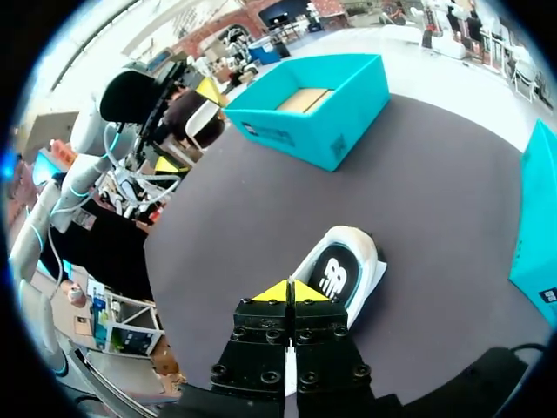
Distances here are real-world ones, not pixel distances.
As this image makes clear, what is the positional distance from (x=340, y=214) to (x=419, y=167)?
182 millimetres

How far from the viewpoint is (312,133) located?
277 millimetres

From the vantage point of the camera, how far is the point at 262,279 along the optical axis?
1.061ft

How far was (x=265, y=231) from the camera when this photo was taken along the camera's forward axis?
14.47 inches

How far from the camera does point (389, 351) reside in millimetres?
179

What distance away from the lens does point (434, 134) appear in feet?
0.920

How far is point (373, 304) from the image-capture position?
22.4 cm

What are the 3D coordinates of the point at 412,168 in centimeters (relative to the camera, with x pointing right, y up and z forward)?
(22.5, 8.5, 28.1)

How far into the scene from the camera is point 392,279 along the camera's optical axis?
0.227 meters

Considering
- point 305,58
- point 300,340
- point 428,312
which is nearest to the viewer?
point 300,340

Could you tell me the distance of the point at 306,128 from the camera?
273 mm

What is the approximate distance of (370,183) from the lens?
310mm

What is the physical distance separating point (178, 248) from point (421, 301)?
618 mm

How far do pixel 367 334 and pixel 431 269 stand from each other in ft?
0.439

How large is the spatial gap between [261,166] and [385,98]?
0.377 meters

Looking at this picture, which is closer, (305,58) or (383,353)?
(383,353)

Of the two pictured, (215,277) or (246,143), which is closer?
(215,277)

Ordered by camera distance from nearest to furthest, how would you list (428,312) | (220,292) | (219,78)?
(428,312) < (220,292) < (219,78)

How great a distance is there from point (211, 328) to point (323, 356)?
0.384m

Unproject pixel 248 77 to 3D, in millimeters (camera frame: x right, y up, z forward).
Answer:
(-1011, 3192, 3347)

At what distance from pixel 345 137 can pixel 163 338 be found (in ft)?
7.726

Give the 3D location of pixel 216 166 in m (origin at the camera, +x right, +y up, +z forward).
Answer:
(-0.263, 0.165, 0.588)

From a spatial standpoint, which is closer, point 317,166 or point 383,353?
point 383,353
